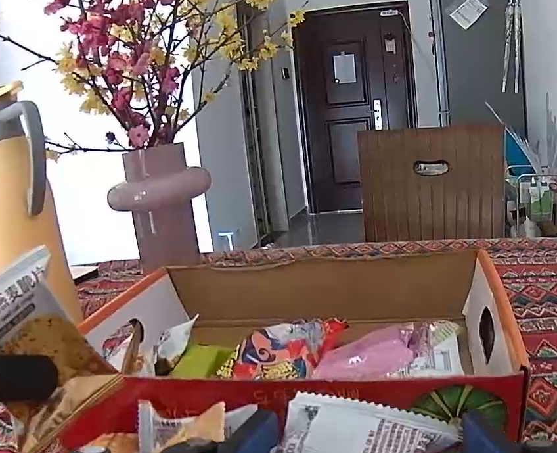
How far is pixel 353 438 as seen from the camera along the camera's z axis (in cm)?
12.2

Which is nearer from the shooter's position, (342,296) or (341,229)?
(342,296)

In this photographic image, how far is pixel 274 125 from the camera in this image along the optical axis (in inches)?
163.08

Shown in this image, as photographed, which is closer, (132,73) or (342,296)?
(342,296)

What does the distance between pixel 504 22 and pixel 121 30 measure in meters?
2.85

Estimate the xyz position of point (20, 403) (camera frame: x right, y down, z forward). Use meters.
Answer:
(-0.113, 0.068, 0.177)

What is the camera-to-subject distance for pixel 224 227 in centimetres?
324.6

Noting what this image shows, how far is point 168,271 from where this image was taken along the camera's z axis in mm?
511

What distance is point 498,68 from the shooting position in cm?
277.0

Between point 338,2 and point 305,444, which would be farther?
point 338,2

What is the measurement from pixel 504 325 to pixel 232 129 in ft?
11.01

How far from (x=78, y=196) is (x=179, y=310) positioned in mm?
2919

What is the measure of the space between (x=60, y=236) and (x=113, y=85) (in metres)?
0.19

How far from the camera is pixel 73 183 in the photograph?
10.235 ft

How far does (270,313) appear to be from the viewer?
0.49m

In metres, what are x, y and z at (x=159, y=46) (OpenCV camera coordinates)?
(-0.168, -0.248, 0.628)

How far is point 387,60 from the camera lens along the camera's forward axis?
461.6 cm

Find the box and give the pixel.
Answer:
(281, 389)
